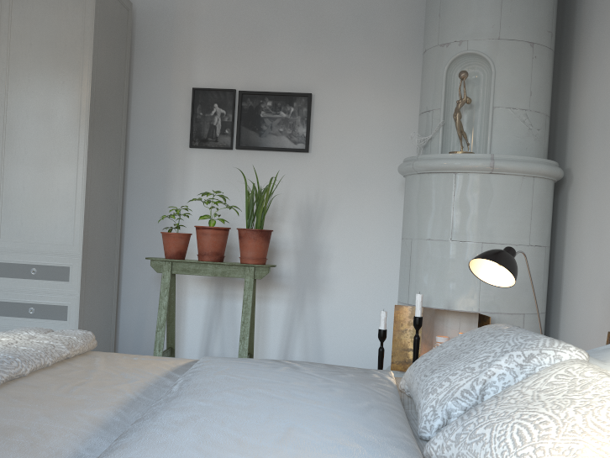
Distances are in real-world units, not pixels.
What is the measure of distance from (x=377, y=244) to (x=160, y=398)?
2.81m

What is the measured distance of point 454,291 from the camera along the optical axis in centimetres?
344

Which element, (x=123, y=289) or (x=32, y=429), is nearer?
(x=32, y=429)

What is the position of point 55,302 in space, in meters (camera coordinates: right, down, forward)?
(-1.21, 0.35, 3.54)

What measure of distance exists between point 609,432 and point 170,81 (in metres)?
3.60

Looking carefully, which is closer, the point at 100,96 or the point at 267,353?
the point at 100,96

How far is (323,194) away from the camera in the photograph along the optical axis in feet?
13.9

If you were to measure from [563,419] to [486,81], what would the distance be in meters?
2.66

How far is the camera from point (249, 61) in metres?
4.26

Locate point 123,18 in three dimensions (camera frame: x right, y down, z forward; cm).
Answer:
(-99, -114, 401)

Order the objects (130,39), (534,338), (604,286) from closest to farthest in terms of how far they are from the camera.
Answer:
(534,338), (604,286), (130,39)

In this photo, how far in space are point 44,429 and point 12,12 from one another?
2839mm

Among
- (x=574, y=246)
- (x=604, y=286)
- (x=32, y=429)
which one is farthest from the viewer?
(x=574, y=246)

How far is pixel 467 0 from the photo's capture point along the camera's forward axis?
3525 mm

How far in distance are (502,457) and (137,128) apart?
11.5 feet

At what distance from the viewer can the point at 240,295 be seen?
13.9 feet

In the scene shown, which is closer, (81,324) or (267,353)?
(81,324)

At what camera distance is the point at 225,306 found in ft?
13.9

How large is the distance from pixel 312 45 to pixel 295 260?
121 centimetres

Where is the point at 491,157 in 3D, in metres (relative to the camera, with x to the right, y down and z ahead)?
(0.83, -0.32, 3.40)

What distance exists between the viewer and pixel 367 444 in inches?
47.5

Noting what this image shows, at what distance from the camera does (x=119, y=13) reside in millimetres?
3950

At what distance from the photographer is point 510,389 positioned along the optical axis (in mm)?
1332
